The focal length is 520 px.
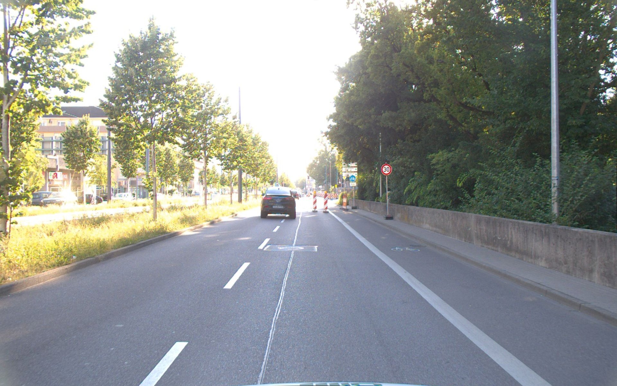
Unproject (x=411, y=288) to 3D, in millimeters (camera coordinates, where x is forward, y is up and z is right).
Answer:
(8460, -1533, 1598)

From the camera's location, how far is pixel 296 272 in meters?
9.98

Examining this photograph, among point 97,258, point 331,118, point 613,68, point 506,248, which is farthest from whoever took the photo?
point 331,118

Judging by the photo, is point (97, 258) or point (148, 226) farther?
point (148, 226)

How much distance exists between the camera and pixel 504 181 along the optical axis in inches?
517

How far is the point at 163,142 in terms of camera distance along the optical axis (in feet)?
63.8

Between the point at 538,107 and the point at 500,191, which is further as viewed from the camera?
the point at 500,191

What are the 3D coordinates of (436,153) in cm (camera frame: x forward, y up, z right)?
(2365, 159, 561)

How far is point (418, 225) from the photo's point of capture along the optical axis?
22.1 meters

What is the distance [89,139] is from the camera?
39205mm

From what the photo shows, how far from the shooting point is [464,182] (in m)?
20.0

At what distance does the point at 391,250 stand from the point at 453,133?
37.3ft

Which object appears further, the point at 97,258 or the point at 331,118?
the point at 331,118

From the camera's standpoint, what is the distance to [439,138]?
23.2 meters

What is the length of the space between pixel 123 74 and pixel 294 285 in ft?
42.4

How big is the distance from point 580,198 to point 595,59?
437 centimetres

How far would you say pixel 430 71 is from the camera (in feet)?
71.0

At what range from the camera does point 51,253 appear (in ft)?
30.8

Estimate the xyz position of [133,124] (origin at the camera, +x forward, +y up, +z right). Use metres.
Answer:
(20.47, 2.44, -7.11)

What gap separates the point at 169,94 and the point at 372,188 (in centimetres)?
2865

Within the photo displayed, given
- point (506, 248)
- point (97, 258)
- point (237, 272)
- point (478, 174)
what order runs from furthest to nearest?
point (478, 174) → point (506, 248) → point (97, 258) → point (237, 272)

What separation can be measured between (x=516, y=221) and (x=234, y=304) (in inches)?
290

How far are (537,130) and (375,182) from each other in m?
30.0
